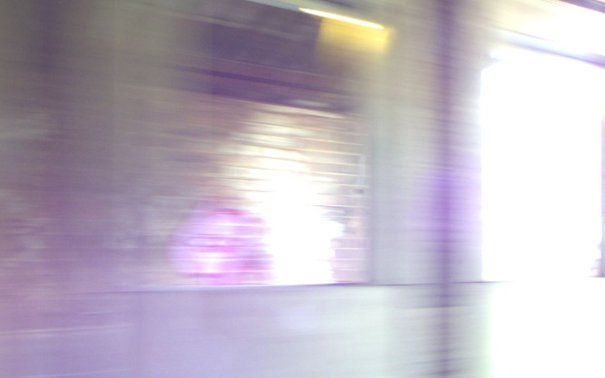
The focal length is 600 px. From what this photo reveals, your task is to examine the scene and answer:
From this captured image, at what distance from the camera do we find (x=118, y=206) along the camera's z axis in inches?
165

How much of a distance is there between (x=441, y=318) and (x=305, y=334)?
1420 millimetres

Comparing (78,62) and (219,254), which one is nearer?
(78,62)

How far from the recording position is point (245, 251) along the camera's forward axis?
36.4 ft

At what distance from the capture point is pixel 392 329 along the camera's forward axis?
4897mm

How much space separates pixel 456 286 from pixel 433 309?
406 mm

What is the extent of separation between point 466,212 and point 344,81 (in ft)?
5.26

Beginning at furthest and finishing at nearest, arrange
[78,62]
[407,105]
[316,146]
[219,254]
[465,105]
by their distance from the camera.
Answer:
[316,146]
[219,254]
[465,105]
[407,105]
[78,62]

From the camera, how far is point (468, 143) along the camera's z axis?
539cm

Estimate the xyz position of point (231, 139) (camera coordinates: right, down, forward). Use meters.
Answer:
(-1.24, -0.84, 11.16)

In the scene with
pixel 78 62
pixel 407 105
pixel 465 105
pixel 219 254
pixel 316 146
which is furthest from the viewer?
pixel 316 146

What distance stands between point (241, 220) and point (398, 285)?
6.42m

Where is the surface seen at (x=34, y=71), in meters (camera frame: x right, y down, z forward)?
(-1.67, -0.71, 4.15)

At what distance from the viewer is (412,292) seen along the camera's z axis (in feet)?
17.2

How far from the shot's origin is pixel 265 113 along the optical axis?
11423 mm

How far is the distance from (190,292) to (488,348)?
2748 mm

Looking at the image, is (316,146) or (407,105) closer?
(407,105)

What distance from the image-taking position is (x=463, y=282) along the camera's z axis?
5.44 metres

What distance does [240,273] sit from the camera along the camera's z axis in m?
11.0

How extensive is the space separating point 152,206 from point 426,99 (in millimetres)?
2529

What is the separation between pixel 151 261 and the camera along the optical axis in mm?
4259

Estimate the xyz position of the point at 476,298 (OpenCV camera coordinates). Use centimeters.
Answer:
(160, 96, 530)

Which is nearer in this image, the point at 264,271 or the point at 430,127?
the point at 430,127
